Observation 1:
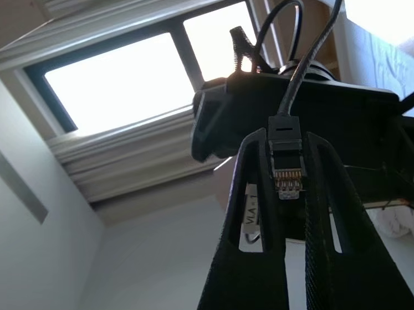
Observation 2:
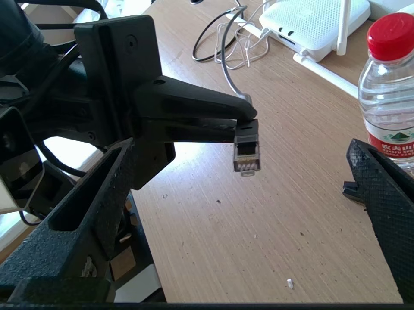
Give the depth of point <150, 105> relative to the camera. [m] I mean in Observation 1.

3.19 meters

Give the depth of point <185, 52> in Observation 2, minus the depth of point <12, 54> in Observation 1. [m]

-2.18 meters

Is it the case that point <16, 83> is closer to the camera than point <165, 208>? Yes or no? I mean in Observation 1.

yes

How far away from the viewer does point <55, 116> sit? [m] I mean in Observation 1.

3.28 meters

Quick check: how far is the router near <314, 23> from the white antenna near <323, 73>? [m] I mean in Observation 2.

0.10 meters

